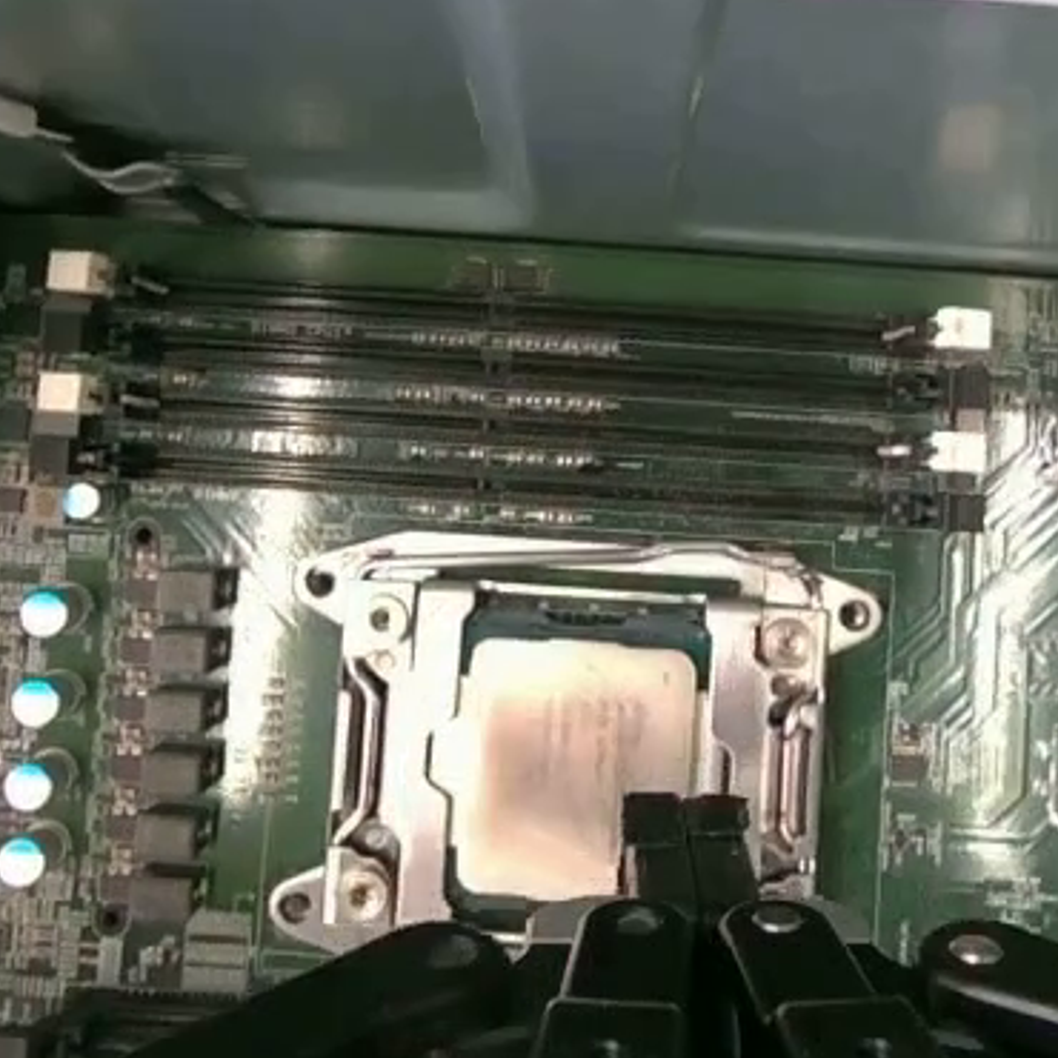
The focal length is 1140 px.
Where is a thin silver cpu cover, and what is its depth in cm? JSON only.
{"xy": [533, 681], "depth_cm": 19.1}
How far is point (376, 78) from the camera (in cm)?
14.2
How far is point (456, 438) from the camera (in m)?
0.200
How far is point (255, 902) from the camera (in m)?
0.195
